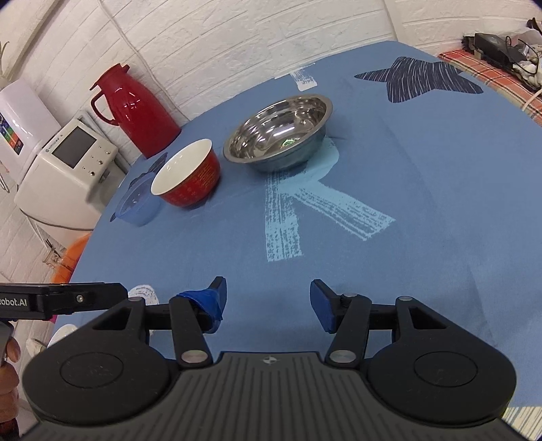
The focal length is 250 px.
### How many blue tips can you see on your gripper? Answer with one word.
Two

### Depth-wise, which is further back, the steel bowl near (281, 136) or pixel (416, 334)?
The steel bowl near (281, 136)

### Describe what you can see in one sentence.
A black gripper with blue fingertips is in front of a table with a blue patterned cloth, holding a red pitcher, a metal bowl, a red bowl with a white inside and a small blue container, with white brick walls behind.

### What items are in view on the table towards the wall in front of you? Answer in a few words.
Red pitcher, metal bowl, red bowl, blue container

